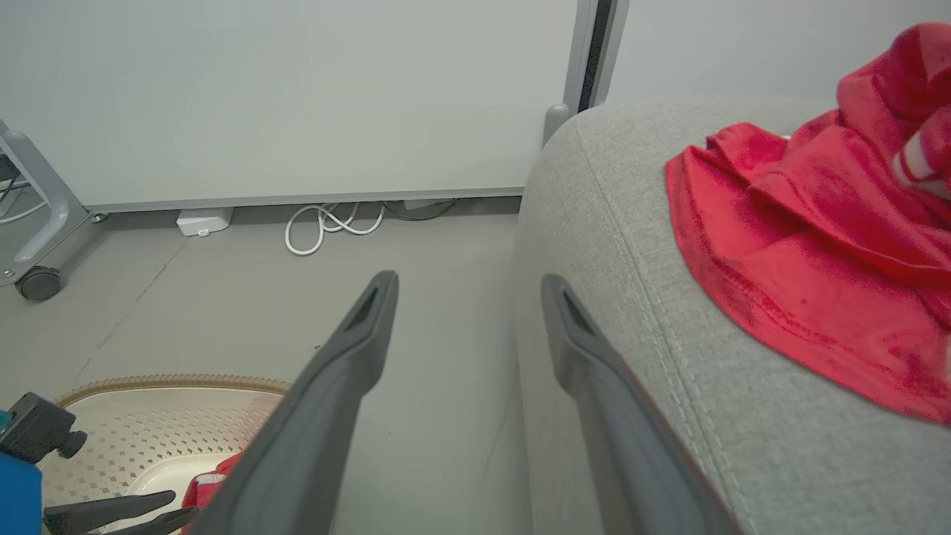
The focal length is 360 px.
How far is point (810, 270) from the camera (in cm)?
15.1
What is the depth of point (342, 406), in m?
0.070
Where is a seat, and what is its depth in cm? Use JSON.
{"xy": [594, 223], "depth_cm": 23.7}
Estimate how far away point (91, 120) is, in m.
0.574
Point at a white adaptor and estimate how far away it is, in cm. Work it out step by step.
Position in the image: (203, 221)
Edges: (177, 224), (229, 221)
Apparent size = √((229 − 177)² + (224 − 221)²) = 52 px
True size ≈ 9.9 cm
Distance from the camera = focal length × true size / apparent size = 360 × 9.9 / 52 = 68.5 cm
